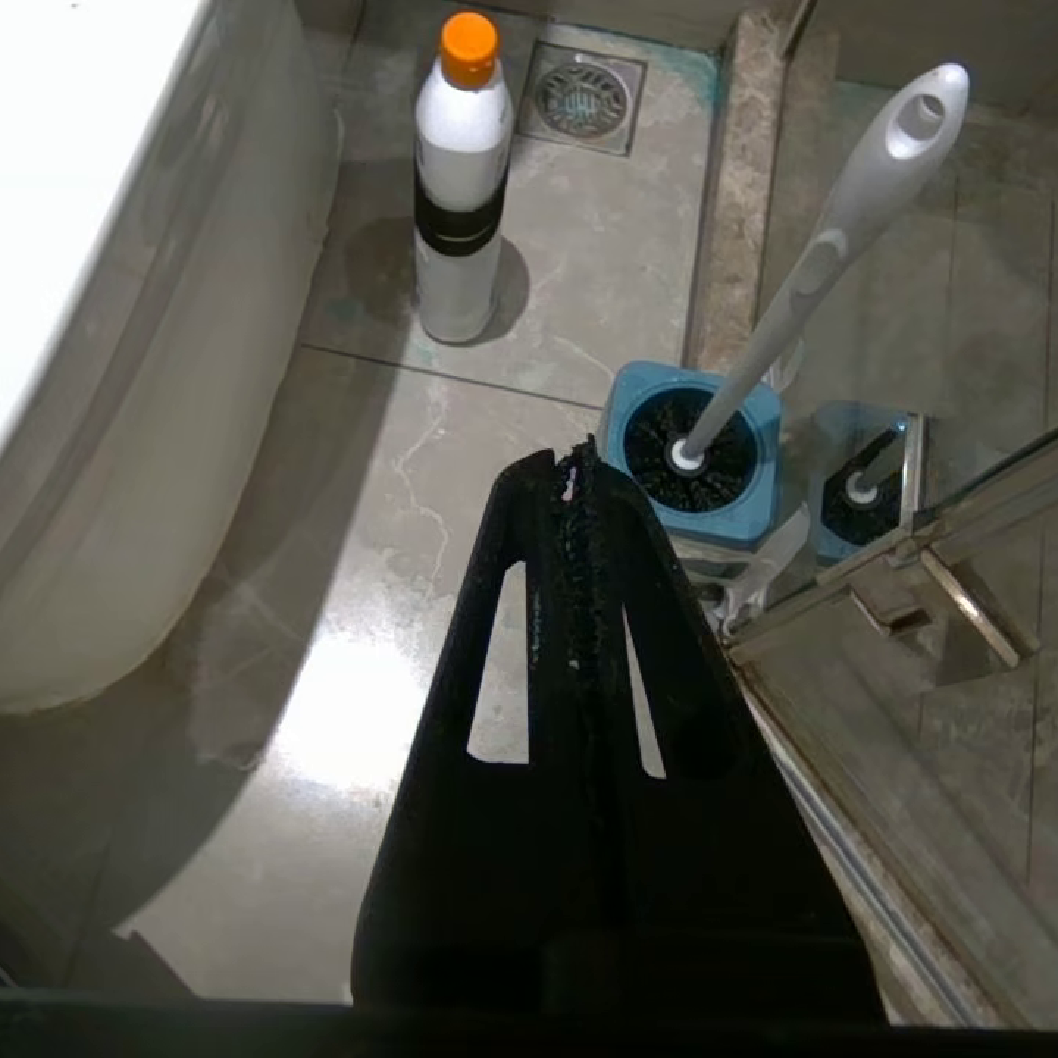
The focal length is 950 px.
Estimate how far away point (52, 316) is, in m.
0.303
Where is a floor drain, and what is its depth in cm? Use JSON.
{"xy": [581, 97], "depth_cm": 80.9}
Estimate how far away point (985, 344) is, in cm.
34.5
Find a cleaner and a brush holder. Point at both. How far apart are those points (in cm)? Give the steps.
Cleaner: at (460, 177), depth ≈ 55.5 cm
Brush holder: at (695, 457), depth ≈ 54.8 cm
Gap across the image ≈ 21.5 cm
Depth gap = 55.5 - 54.8 = 0.7 cm
Distance = √(gap across the image² + depth gap²) = √(21.5² + 0.7²) = 21.5 cm
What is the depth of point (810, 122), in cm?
72.6
